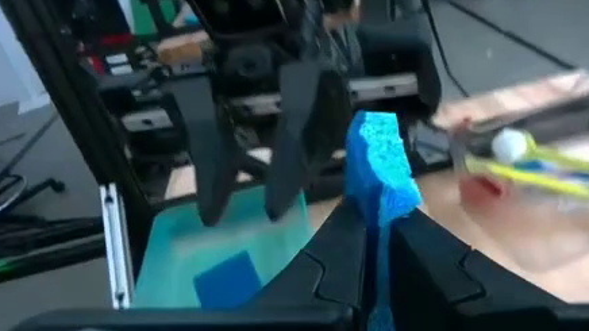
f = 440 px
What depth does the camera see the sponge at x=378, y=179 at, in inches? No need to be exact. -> Around 4 inches
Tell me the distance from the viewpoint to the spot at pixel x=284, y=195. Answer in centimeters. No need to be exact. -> Around 19 centimeters
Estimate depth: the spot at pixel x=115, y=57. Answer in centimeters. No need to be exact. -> Around 163 centimeters
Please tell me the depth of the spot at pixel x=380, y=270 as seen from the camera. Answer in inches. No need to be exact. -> Around 4 inches
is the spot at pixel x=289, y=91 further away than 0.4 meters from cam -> No
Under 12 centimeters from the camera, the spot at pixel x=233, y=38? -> No
